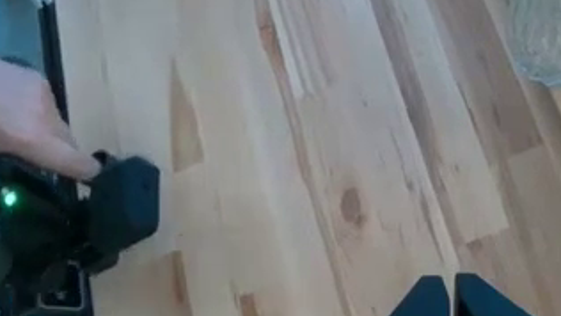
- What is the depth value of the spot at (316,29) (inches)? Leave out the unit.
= 20.2
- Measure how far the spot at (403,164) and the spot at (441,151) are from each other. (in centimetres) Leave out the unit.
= 3.1
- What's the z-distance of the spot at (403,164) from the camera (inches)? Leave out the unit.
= 17.3
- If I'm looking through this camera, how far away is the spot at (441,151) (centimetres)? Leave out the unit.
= 42.9
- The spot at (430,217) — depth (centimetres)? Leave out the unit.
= 41.7
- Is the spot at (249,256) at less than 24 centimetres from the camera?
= No.
